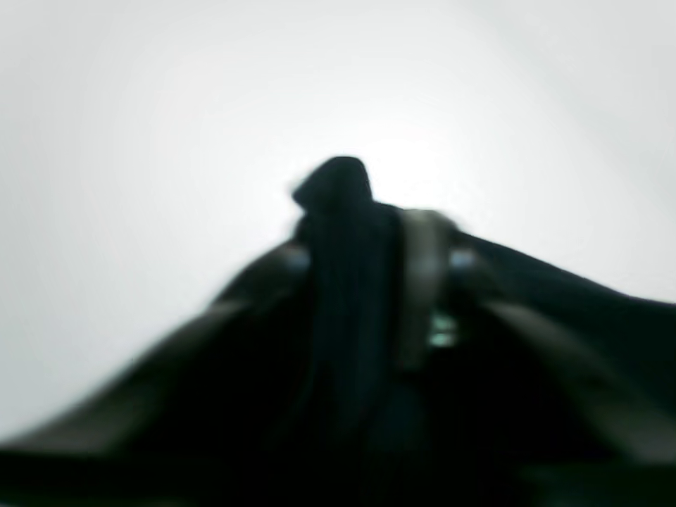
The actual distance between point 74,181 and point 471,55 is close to 0.144 metres.
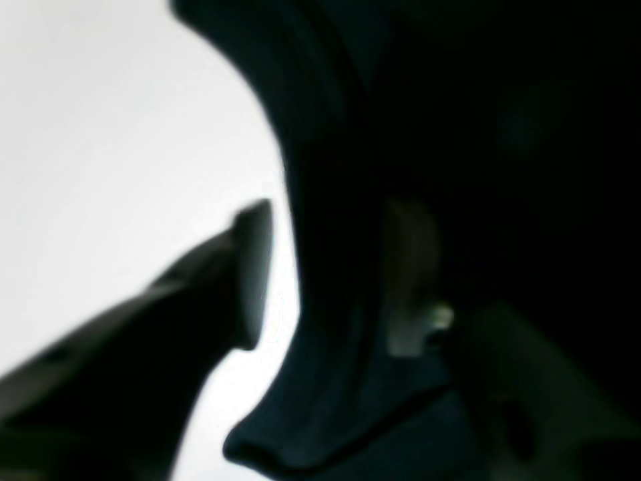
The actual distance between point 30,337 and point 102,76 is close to 0.143 metres.
